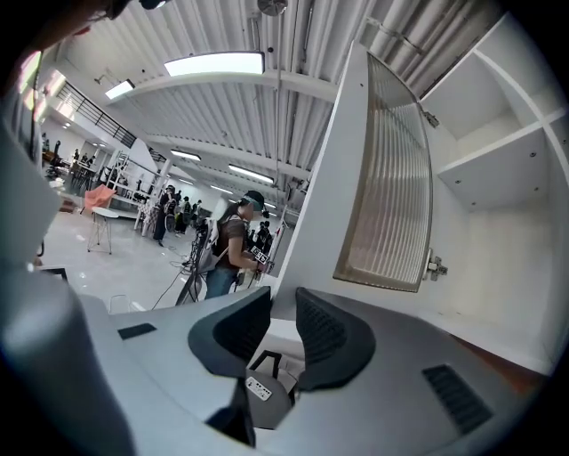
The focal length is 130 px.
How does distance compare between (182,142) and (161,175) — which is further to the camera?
(161,175)

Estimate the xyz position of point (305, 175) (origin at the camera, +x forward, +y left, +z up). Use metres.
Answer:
(2.935, -0.493, 1.072)

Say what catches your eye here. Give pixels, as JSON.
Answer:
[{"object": "cabinet door", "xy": [387, 179]}]

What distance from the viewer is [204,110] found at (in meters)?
1.74

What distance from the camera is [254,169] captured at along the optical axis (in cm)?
338.6

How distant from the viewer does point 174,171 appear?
3731mm

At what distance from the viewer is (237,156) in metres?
2.90

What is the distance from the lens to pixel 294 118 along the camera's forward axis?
5.303 feet

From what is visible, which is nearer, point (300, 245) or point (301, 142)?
point (300, 245)

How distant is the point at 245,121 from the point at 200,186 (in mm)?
2979

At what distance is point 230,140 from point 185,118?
1104mm

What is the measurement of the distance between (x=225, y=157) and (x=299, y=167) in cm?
194.1

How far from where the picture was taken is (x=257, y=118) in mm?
1785

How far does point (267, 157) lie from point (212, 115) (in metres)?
1.44

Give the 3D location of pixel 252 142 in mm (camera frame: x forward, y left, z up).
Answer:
(2456, 621, 1644)

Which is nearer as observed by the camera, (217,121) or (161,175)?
(217,121)

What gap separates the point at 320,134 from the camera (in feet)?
5.71

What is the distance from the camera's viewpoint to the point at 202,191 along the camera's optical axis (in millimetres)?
3927
